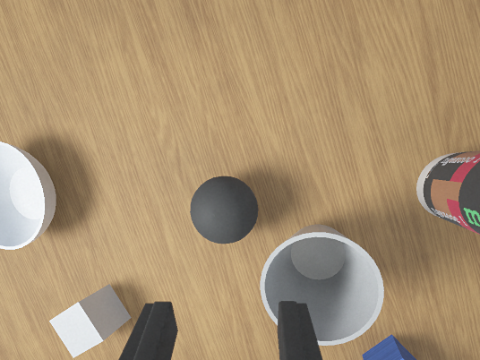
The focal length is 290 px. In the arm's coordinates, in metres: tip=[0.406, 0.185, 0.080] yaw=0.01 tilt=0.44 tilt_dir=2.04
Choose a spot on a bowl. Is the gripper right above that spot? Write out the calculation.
Bowl: pixel (5, 194)
Spot straight below the gripper: (278, 225)
Gap right in the picture ≈ -0.303 m
Gap up in the picture ≈ 0.027 m
Picture right, in the arm's axes = (cos(yaw), sin(yaw)) = (cos(0.01), sin(0.01)) = (1.000, 0.010)
Picture up, in the arm's axes = (-sin(yaw), cos(yaw)) = (-0.010, 1.000)
Move = gap right × picture right + gap up × picture up = -0.303 × (1.000, 0.010) + 0.027 × (-0.010, 1.000) = (-0.303, 0.024) m
Goal = tip + move = (0.406, 0.185) + (-0.303, 0.024) = (0.103, 0.209) m
Distance to move = √((-0.303)² + 0.024²) = 0.304 m
Lined up (within 0.02 m)? 0.304 ≥ 0.02, so no
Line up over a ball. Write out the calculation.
Ball: pixel (224, 210)
Spot straight below the gripper: (278, 225)
Gap right in the picture ≈ -0.034 m
Gap up in the picture ≈ 0.022 m
Picture right, in the arm's axes = (cos(yaw), sin(yaw)) = (cos(0.01), sin(0.01)) = (1.000, 0.010)
Picture up, in the arm's axes = (-sin(yaw), cos(yaw)) = (-0.010, 1.000)
Move = gap right × picture right + gap up × picture up = -0.034 × (1.000, 0.010) + 0.022 × (-0.010, 1.000) = (-0.034, 0.022) m
Goal = tip + move = (0.406, 0.185) + (-0.034, 0.022) = (0.372, 0.207) m
Distance to move = √((-0.034)² + 0.022²) = 0.040 m
Lined up before moving (within 0.02 m)? 0.040 ≥ 0.02, so no
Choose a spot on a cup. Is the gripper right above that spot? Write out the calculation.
Cup: pixel (324, 283)
Spot straight below the gripper: (278, 225)
Gap right in the picture ≈ 0.042 m
Gap up in the picture ≈ -0.047 m
Picture right, in the arm's axes = (cos(yaw), sin(yaw)) = (cos(0.01), sin(0.01)) = (1.000, 0.010)
Picture up, in the arm's axes = (-sin(yaw), cos(yaw)) = (-0.010, 1.000)
Move = gap right × picture right + gap up × picture up = 0.042 × (1.000, 0.010) + (-0.047) × (-0.010, 1.000) = (0.042, -0.047) m
Goal = tip + move = (0.406, 0.185) + (0.042, -0.047) = (0.448, 0.138) m
Distance to move = √(0.042² + (-0.047)²) = 0.063 m
Lined up (within 0.02 m)? 0.063 ≥ 0.02, so no
